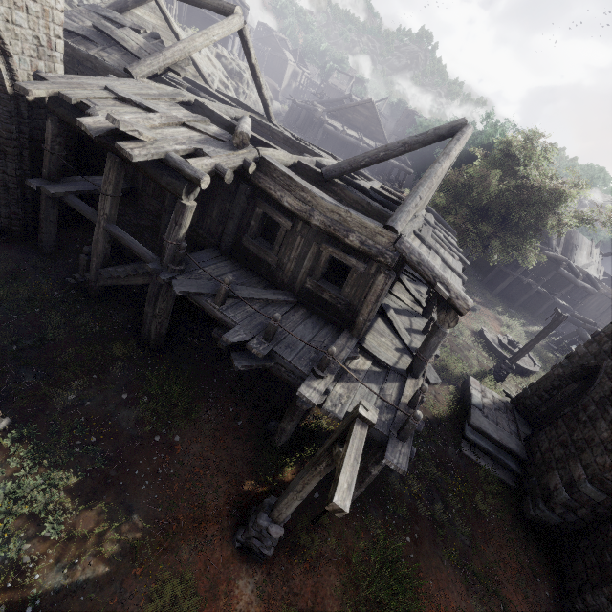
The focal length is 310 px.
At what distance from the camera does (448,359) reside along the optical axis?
51.3ft

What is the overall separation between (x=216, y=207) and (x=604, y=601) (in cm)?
1522

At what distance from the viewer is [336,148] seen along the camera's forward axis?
1342 inches

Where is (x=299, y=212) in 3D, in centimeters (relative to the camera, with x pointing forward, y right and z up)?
(830, -17, 253)

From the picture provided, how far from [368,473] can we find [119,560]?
17.0 ft

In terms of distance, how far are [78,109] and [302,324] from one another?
7714 mm

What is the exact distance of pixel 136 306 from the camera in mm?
10102

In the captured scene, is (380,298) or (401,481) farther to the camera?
(401,481)

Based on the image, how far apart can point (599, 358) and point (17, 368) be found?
1855cm

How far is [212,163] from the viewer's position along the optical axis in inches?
281

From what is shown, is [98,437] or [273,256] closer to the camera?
[98,437]

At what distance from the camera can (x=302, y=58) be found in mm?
76375

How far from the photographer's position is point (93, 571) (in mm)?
5344

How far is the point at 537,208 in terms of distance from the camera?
18.2 m

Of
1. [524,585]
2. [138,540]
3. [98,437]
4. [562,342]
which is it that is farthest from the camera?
[562,342]

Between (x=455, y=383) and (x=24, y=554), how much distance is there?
51.8ft

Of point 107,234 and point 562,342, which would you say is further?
point 562,342

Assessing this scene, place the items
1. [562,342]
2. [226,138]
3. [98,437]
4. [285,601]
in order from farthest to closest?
1. [562,342]
2. [226,138]
3. [98,437]
4. [285,601]

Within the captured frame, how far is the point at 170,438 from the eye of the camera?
7.57 meters

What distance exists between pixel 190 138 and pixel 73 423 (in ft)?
23.5

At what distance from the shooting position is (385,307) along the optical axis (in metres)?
11.1

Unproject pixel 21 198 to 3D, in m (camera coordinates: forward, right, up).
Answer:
(9.35, -8.69, 3.29)

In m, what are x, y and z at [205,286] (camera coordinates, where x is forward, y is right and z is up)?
(7.86, -2.59, 0.50)
